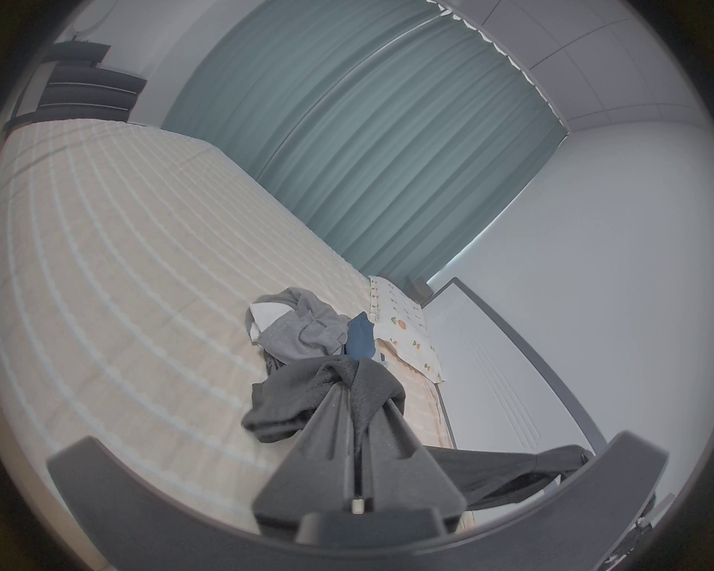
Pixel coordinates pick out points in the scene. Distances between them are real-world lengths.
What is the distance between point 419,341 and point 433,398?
25.8 centimetres

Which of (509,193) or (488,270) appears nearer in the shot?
(488,270)

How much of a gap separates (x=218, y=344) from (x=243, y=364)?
6.0 cm

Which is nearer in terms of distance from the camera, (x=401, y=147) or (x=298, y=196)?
(x=401, y=147)

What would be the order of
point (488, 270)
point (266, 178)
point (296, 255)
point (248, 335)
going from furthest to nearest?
point (266, 178)
point (488, 270)
point (296, 255)
point (248, 335)

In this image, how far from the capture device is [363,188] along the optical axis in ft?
4.58

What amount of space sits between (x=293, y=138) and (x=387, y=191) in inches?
34.38

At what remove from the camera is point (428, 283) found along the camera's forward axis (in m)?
1.59

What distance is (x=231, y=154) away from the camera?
1.32 m

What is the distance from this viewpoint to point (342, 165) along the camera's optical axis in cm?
133.7

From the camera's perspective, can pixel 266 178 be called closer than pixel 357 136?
No

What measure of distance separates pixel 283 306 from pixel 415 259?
1.39 m

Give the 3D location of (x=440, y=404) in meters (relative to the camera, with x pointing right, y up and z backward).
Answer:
(0.357, -0.504, -0.692)

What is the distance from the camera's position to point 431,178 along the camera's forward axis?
1.32 m

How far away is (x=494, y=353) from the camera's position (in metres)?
0.67

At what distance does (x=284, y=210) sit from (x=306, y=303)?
908mm

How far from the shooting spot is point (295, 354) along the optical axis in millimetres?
340

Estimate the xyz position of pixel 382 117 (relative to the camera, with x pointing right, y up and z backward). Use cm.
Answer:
(20.1, 126.9, -116.7)

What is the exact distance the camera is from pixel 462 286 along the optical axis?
1.16 meters

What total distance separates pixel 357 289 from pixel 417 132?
1277 millimetres

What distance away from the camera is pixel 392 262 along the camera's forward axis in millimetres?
1622

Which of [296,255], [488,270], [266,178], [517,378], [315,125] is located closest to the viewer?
[517,378]

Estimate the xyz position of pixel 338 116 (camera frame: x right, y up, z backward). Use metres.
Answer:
(-0.136, 1.296, -1.184)
